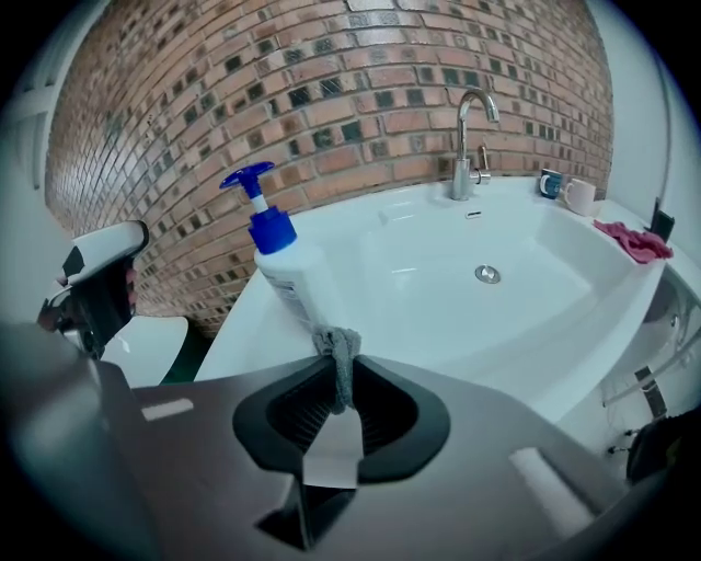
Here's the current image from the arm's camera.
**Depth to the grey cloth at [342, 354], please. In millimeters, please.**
around 102 mm

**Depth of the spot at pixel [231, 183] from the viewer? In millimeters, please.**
around 75 mm

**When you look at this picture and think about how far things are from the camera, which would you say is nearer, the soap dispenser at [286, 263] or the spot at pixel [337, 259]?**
the soap dispenser at [286, 263]

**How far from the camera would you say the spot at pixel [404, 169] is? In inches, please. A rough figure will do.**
around 15 in

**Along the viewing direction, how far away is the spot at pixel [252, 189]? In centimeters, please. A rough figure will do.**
around 9 cm

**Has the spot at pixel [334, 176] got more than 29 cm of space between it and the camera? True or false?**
true

